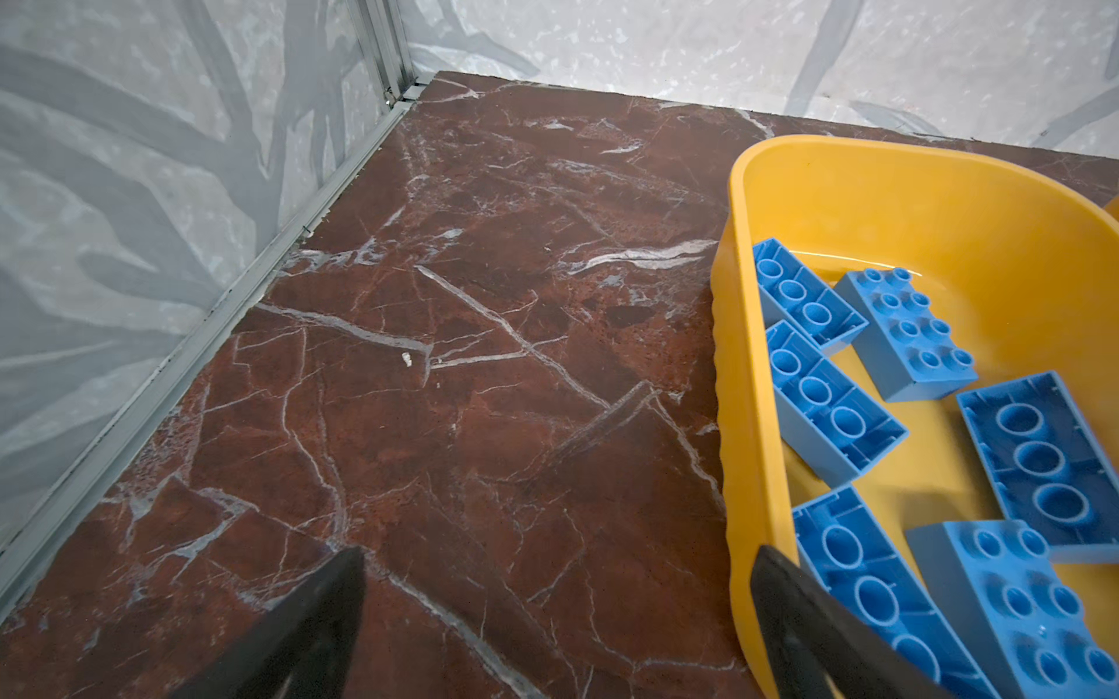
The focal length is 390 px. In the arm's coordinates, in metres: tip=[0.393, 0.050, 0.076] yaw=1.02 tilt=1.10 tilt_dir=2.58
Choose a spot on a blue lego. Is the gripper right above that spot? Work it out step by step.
Blue lego: pixel (918, 367)
Spot straight below the gripper: (553, 605)
Offset right in the picture ~ 0.166 m
Offset up in the picture ~ 0.082 m
Picture right, in the arm's axes = (cos(yaw), sin(yaw)) = (cos(1.02), sin(1.02)) = (0.523, 0.852)
Picture up, in the arm's axes = (-sin(yaw), cos(yaw)) = (-0.852, 0.523)
Move = offset right * picture right + offset up * picture up = 0.166 * (0.523, 0.852) + 0.082 * (-0.852, 0.523) = (0.017, 0.184) m
New position = tip + move = (0.393, 0.050) + (0.017, 0.184) = (0.410, 0.234) m
Length of the move = sqrt(0.017**2 + 0.184**2) = 0.185 m
Lined up (within 0.02 m)? 0.185 >= 0.02, so no
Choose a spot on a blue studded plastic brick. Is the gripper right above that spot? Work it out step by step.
Blue studded plastic brick: pixel (1016, 447)
Spot straight below the gripper: (553, 605)
Offset right in the picture ~ 0.194 m
Offset up in the picture ~ 0.049 m
Picture right, in the arm's axes = (cos(yaw), sin(yaw)) = (cos(1.02), sin(1.02)) = (0.523, 0.852)
Picture up, in the arm's axes = (-sin(yaw), cos(yaw)) = (-0.852, 0.523)
Move = offset right * picture right + offset up * picture up = 0.194 * (0.523, 0.852) + 0.049 * (-0.852, 0.523) = (0.060, 0.191) m
New position = tip + move = (0.393, 0.050) + (0.060, 0.191) = (0.453, 0.241) m
Length of the move = sqrt(0.060**2 + 0.191**2) = 0.200 m
Lined up (within 0.02 m)? 0.200 >= 0.02, so no
